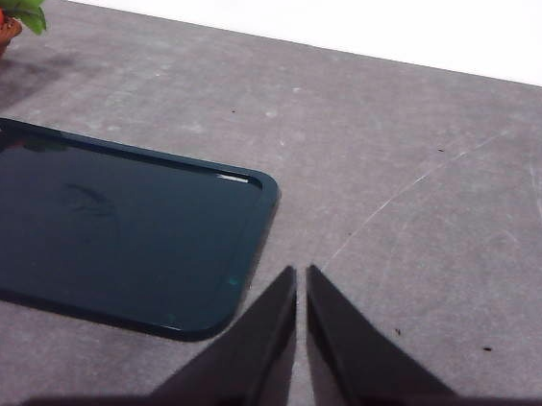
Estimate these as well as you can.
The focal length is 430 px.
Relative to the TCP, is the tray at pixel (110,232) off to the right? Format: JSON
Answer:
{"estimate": false}
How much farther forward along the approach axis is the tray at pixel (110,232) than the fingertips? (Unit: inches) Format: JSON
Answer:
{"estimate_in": 5.9}
